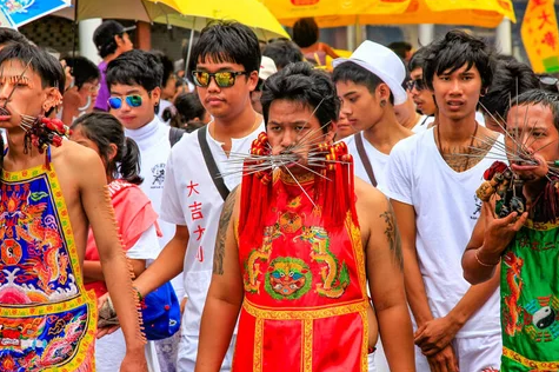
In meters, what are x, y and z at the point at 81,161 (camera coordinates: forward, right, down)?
(4.73, -0.81, -0.10)

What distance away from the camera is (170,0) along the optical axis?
9.41m

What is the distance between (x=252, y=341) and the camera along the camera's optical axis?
4362 millimetres

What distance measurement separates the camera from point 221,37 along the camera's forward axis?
225 inches

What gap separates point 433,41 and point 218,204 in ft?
4.65

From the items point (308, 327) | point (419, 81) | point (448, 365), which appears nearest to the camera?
point (308, 327)

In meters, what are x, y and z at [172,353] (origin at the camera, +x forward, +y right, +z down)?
(7.29, -0.68, 1.06)

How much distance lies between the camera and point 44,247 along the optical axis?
4.63 meters

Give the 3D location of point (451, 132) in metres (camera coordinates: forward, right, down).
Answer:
(5.62, 0.84, -0.26)

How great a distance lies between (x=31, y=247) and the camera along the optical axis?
15.2 feet

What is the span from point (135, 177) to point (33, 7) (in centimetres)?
213

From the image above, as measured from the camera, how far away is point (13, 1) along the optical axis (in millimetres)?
7757

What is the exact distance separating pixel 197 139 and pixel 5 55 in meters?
1.34

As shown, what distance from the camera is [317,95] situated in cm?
438

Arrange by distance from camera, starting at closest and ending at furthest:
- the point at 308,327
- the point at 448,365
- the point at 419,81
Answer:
1. the point at 308,327
2. the point at 448,365
3. the point at 419,81

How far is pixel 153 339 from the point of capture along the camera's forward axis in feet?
19.4

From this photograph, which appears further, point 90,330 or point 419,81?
point 419,81

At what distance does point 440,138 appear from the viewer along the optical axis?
568 cm

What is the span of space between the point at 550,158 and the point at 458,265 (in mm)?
1153

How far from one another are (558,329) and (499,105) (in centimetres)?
199

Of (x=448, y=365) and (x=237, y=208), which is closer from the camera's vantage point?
(x=237, y=208)

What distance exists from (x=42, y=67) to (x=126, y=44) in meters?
5.59

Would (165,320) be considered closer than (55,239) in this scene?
No
